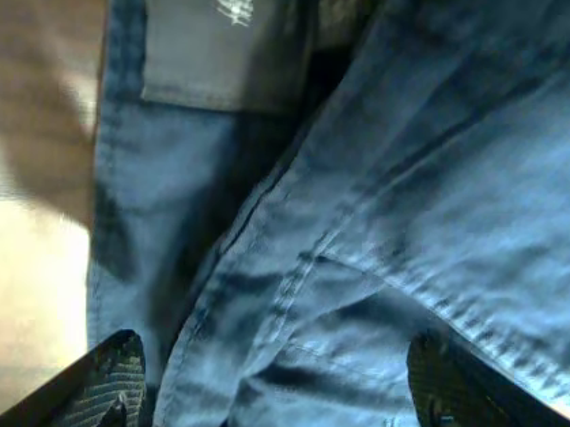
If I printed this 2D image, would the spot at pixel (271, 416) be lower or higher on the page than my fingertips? In the 2D image, the spot at pixel (271, 416) appears lower than the fingertips.
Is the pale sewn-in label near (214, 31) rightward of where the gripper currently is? No.
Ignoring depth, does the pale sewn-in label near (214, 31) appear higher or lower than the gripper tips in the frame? The pale sewn-in label near (214, 31) is higher in the frame.
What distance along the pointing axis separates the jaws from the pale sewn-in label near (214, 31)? The along-axis distance from the fingertips to the pale sewn-in label near (214, 31) works out to 1.5 centimeters.
